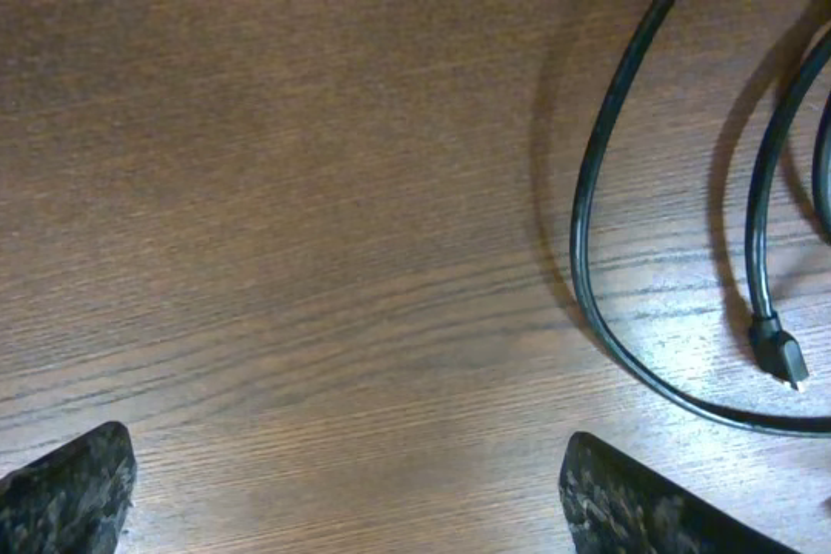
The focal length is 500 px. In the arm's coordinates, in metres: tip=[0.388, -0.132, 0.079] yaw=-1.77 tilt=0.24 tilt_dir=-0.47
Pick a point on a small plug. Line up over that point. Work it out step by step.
Small plug: pixel (780, 350)
Where the gripper would land: (339, 316)
Gap right in the picture ≈ 0.168 m
Gap up in the picture ≈ -0.014 m
Picture right, in the arm's axes = (cos(yaw), sin(yaw)) = (cos(-1.77), sin(-1.77)) = (-0.198, -0.980)
Picture up, in the arm's axes = (-sin(yaw), cos(yaw)) = (0.980, -0.198)
Move = gap right × picture right + gap up × picture up = 0.168 × (-0.198, -0.980) + (-0.014) × (0.980, -0.198) = (-0.047, -0.162) m
Target = tip + move = (0.388, -0.132) + (-0.047, -0.162) = (0.341, -0.294) m
Length of the move = √((-0.047)² + (-0.162)²) = 0.169 m
Already lined up (within 0.02 m)? 0.169 ≥ 0.02, so no
